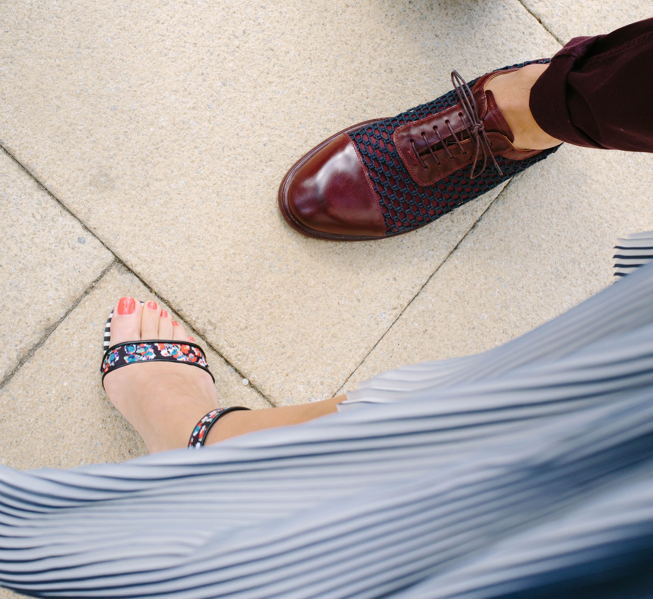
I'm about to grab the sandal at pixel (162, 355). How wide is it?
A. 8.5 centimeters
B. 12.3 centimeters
A. 8.5 centimeters
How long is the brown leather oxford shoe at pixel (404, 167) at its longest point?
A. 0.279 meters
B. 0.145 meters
A. 0.279 meters
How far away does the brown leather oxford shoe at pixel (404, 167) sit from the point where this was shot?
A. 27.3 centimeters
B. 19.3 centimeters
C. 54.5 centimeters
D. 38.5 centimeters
C. 54.5 centimeters
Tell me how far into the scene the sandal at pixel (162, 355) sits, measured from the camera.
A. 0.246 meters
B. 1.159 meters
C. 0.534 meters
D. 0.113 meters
C. 0.534 meters
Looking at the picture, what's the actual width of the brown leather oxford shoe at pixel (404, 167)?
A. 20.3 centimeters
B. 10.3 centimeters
B. 10.3 centimeters
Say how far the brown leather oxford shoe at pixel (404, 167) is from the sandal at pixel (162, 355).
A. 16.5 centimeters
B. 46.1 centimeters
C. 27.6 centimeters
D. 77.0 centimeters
C. 27.6 centimeters
